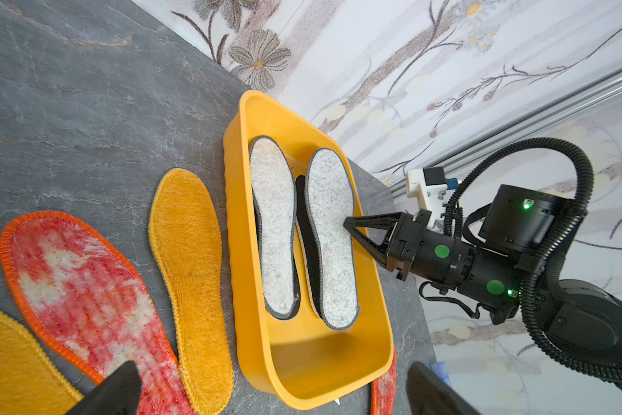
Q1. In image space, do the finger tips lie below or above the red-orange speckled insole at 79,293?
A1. below

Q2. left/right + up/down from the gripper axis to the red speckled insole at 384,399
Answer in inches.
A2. right: 7.0 inches, down: 13.2 inches

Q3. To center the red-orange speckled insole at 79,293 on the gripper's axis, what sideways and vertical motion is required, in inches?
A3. left: 5.9 inches, down: 1.7 inches

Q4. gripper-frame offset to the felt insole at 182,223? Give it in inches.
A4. left: 3.9 inches, down: 1.3 inches, forward: 7.4 inches

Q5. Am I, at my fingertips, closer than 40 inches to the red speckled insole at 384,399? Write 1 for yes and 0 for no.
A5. 1

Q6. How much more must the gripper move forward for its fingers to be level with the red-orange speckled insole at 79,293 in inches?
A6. approximately 3.7 inches

